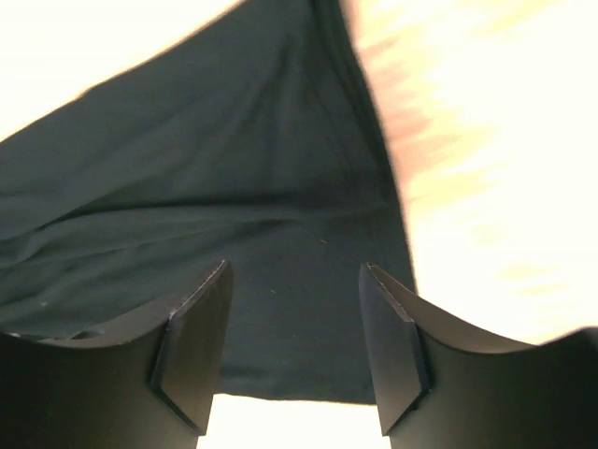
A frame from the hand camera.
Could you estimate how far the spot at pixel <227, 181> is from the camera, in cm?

24.4cm.

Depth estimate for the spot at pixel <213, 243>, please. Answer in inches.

10.5in.

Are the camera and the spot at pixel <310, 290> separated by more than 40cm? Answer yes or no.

No.

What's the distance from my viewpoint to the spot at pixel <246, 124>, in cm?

22.5cm.

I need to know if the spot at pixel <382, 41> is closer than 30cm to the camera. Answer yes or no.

Yes.

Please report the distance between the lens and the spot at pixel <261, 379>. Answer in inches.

11.4in.

